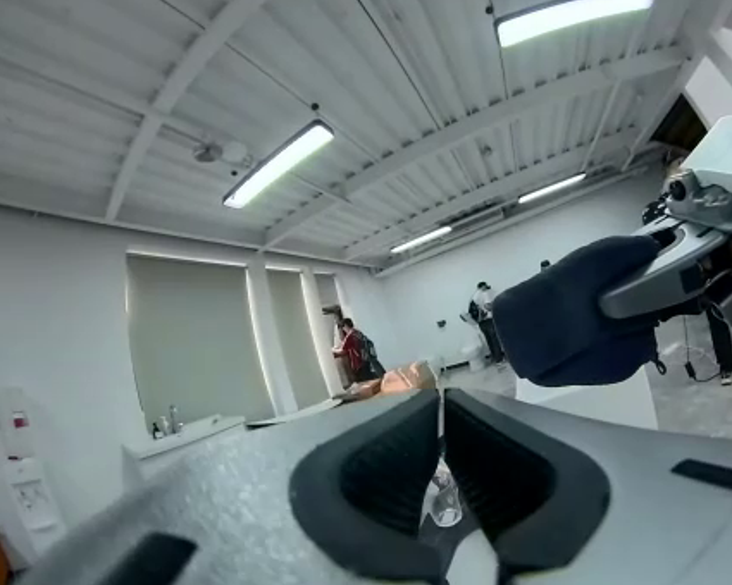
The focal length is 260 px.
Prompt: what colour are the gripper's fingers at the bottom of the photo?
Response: the gripper's fingers are black.

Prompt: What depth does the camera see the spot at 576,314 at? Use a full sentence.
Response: From where the picture was taken, the spot at 576,314 is about 14 cm away.

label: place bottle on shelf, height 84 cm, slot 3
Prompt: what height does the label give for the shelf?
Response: the label gives a shelf height of 84 cm.

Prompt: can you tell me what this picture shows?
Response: it's a tilted view past a gripper into a white room with a ridged metal ceiling, long lights, covered windows, a robot arm on the right and a couple of people in the background.

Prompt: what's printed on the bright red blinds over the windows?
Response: the blinds aren't red, they're a plain greyish colour.

